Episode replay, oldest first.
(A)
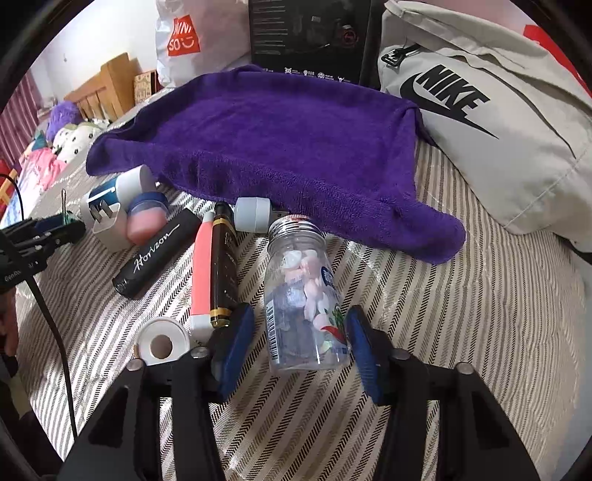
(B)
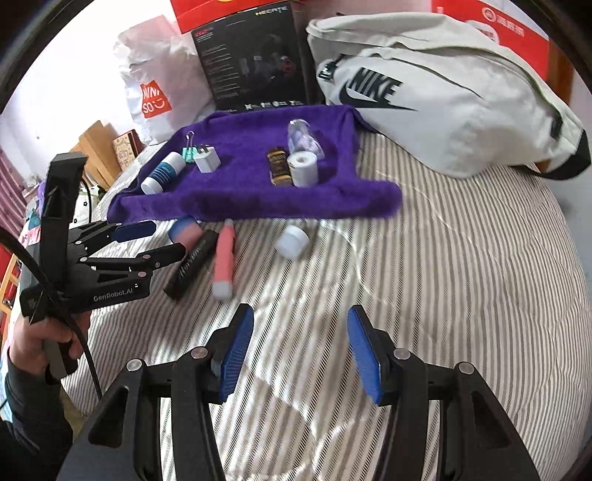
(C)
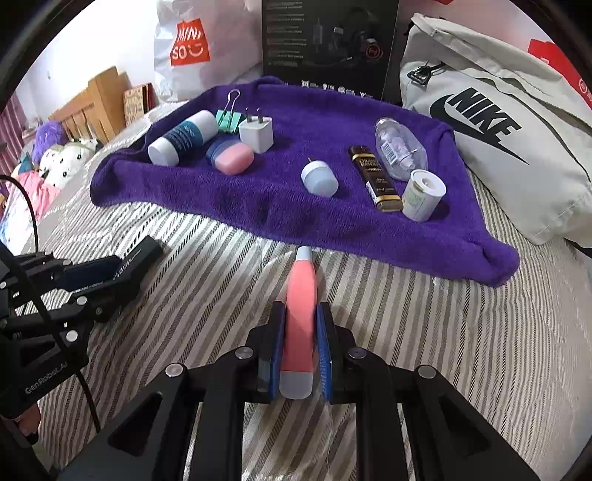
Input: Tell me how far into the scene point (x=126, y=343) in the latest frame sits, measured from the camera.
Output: 10.7 cm
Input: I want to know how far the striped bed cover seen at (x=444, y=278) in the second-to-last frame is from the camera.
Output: 16.4 cm
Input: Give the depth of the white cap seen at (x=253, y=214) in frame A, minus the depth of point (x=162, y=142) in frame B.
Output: -30.1 cm
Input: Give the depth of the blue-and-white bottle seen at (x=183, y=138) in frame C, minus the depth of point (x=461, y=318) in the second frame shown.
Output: 3.7 cm
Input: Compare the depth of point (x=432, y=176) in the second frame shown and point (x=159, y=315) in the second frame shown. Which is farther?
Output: point (x=432, y=176) in the second frame shown
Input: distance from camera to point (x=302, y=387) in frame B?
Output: 13.7 cm
